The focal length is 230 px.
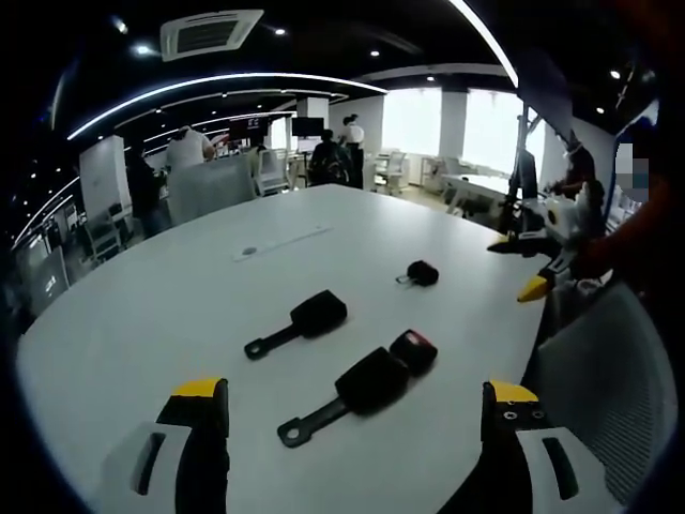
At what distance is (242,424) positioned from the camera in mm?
184

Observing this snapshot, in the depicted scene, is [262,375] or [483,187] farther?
[483,187]

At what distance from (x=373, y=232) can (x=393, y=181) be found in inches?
152.67

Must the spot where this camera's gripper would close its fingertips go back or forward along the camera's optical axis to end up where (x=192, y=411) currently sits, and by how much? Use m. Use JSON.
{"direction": "back", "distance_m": 0.055}

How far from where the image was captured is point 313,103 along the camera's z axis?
4498mm

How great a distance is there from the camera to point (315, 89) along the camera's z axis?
4.160 metres

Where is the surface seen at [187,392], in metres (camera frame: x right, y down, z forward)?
(-0.075, 0.054, 0.072)

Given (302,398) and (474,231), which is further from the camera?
(474,231)

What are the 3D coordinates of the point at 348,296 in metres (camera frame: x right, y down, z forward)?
(-0.008, 0.037, 0.372)

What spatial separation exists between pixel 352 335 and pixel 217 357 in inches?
7.58

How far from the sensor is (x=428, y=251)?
0.508 m

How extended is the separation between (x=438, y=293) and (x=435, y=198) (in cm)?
386.0

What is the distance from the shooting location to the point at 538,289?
0.799 feet

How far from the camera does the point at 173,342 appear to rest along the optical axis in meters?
0.265

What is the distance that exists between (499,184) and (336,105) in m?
5.265

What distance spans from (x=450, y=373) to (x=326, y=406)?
0.152 meters

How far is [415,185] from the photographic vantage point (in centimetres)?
442.9

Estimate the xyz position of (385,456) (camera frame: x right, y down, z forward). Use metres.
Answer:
(0.031, 0.175, 0.164)

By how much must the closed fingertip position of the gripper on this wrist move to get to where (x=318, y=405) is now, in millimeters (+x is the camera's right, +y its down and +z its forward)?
(-41, 84, 99)

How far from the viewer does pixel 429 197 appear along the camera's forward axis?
3.786 m

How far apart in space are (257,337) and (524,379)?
378 mm

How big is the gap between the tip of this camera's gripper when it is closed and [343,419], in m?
0.127

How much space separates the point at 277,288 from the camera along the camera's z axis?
0.387 m

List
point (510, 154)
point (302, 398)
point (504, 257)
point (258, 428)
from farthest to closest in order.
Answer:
point (510, 154) → point (504, 257) → point (302, 398) → point (258, 428)

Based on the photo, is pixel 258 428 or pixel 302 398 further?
pixel 302 398

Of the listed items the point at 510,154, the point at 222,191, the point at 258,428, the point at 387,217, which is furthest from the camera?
the point at 510,154

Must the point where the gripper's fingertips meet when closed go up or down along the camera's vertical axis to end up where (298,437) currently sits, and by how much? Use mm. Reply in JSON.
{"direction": "down", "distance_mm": 104}
